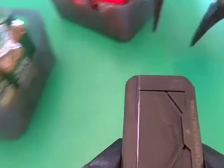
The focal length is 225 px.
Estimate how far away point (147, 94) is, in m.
0.097
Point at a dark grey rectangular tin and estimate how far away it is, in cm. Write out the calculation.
Location: (163, 151)
Endpoints: (122, 150), (202, 150)
Apparent size = 202 − 122 = 80 px
Real size ≈ 3.0 cm
Distance from the camera = focal length × real size ÷ apparent size = 225 × 3.0 ÷ 80 = 8.4 cm
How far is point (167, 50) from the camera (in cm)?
40.0
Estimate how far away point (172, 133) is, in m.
0.088
